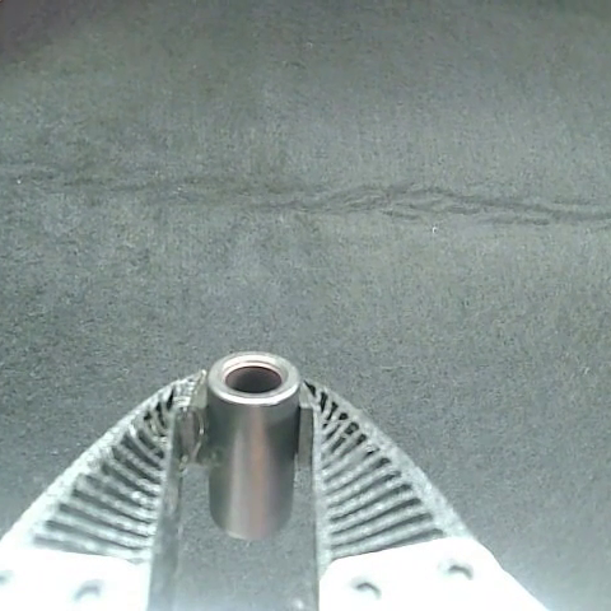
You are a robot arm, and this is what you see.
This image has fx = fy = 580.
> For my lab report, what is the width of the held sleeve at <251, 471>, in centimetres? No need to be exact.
2
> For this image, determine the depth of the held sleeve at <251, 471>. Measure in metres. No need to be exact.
0.12
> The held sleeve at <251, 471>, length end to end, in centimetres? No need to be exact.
4
